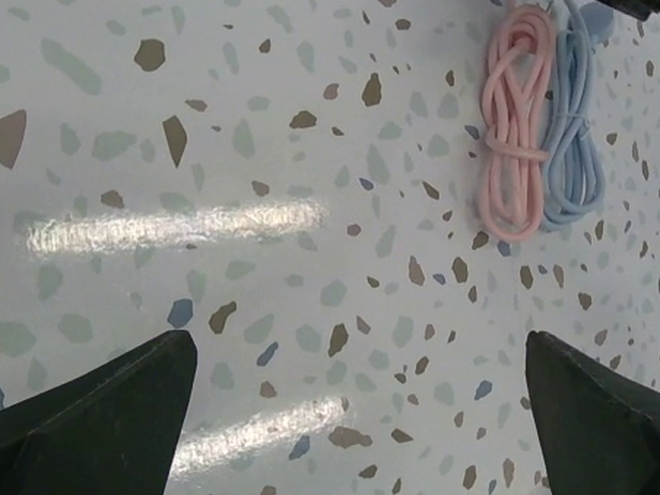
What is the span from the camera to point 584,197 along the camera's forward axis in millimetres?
451

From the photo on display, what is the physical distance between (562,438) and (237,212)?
0.239m

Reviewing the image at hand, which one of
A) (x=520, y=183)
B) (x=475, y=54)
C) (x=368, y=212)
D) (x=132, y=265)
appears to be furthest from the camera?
(x=475, y=54)

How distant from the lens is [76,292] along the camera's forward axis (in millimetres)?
280

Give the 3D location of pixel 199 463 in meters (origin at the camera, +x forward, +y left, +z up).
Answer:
(0.301, 0.067, -0.111)

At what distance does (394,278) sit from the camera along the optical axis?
37.3cm

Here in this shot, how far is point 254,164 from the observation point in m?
0.330

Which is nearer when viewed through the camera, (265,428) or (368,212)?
(265,428)

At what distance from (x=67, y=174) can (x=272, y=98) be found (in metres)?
0.119

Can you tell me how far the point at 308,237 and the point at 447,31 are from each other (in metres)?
0.198

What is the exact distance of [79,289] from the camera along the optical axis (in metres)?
0.280

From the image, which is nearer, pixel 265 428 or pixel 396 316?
pixel 265 428

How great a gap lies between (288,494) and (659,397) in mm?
268

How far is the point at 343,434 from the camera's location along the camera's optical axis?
0.344 metres

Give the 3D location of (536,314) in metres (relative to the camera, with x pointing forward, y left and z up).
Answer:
(0.439, -0.165, -0.054)

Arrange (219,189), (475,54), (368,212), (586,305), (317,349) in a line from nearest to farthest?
(219,189), (317,349), (368,212), (475,54), (586,305)

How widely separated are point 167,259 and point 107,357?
55mm

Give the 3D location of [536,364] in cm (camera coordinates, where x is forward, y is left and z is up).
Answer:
(13.3, -5.0, -2.8)

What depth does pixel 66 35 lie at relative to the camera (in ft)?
0.940

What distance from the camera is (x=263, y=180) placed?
0.332m

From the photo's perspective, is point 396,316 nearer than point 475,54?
Yes

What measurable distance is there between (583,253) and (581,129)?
10.7cm

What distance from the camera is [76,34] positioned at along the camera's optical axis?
0.947 feet
